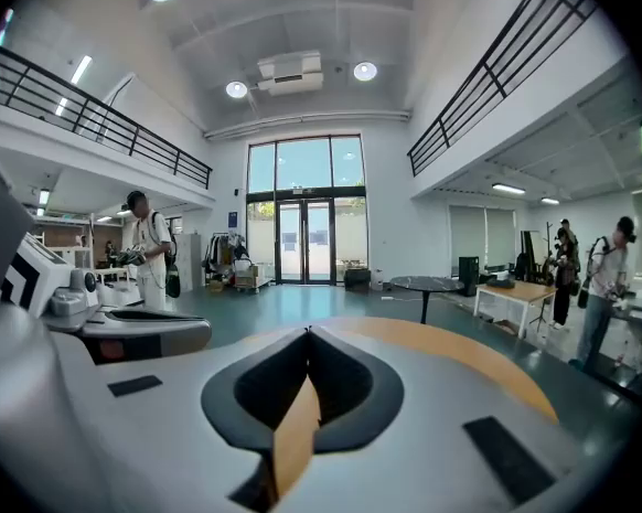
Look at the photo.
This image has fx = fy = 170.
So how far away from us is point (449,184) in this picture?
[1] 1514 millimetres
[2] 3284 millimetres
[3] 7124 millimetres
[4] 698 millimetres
[2]
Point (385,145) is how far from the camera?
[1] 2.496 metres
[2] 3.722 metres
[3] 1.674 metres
[2]
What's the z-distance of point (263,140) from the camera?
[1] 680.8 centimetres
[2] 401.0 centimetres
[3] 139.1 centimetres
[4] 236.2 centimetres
[2]
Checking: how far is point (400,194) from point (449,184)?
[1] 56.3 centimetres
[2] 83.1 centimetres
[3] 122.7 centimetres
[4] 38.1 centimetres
[3]
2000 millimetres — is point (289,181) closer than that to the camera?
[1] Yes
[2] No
[2]
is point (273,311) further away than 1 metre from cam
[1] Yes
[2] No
[1]
